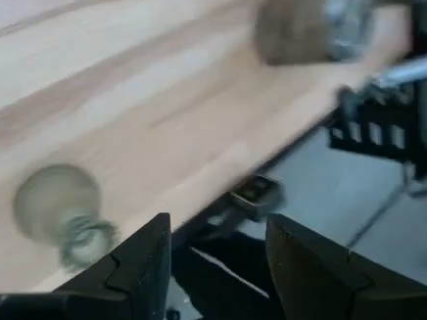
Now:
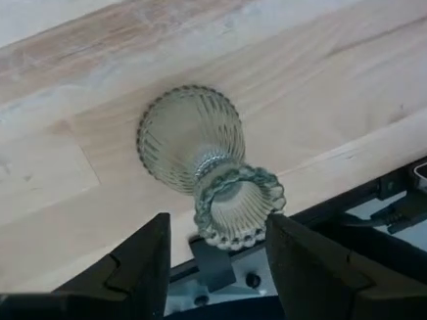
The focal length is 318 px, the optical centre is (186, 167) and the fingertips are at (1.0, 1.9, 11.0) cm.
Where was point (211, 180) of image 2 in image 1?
[68, 231]
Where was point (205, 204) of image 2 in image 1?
[65, 250]
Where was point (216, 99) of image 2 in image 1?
[75, 171]
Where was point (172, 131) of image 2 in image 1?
[42, 202]
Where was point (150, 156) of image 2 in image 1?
[29, 223]
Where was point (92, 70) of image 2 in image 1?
out of view
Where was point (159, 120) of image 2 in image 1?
[30, 196]
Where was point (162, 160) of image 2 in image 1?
[37, 225]
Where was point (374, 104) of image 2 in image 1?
[189, 152]
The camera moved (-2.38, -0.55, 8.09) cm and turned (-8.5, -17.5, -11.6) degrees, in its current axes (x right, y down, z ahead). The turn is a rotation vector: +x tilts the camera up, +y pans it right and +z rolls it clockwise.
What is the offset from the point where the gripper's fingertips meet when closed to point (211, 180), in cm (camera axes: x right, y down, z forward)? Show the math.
Same point in image 1: (68, 231)
Lens distortion: small
Without the rotation = (68, 231) rotated by (8.5, 17.5, 11.6) degrees = (166, 167)
Shift in x = 166 - 211 = -45 px
Pixels from centre = 166 - 186 = -20 px
Depth = (focal length · move right - pixels from centre · move ahead) / shift = (318 · (-2.38) - (-20) · 8.09) / (-45) = (-756.84 - (-161.8)) / (-45) = -595.04 / (-45) = 13.2 cm
Right of the camera = (x - centre x) · depth / focal length = (211 - 186) · 13.2 / 318 = 1.0 cm
Down from the camera = (y - centre y) · depth / focal length = (180 - 167) · 13.2 / 318 = 0.5 cm
Offset = (right, down, depth) - fingertips = (1.0, 0.5, 13.2) - (1.0, 1.9, 11.0) = (0.0, -1.4, 2.2) cm
If I closed now, would that point be between the fingertips? no
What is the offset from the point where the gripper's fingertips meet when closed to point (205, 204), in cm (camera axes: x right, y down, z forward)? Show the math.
Same point in image 1: (65, 250)
Lens distortion: small
Without the rotation = (65, 250) rotated by (8.5, 17.5, 11.6) degrees = (160, 183)
Shift in x = 160 - 205 = -45 px
Pixels from centre = 160 - 186 = -26 px
Depth = (focal length · move right - pixels from centre · move ahead) / shift = (318 · (-2.38) - (-26) · 8.09) / (-45) = (-756.84 - (-210.34)) / (-45) = -546.5 / (-45) = 12.1 cm
Right of the camera = (x - centre x) · depth / focal length = (205 - 186) · 12.1 / 318 = 0.7 cm
Down from the camera = (y - centre y) · depth / focal length = (204 - 167) · 12.1 / 318 = 1.4 cm
Offset = (right, down, depth) - fingertips = (0.7, 1.4, 12.1) - (1.0, 1.9, 11.0) = (-0.3, -0.5, 1.1) cm
If I closed now, would that point be between the fingertips? maybe
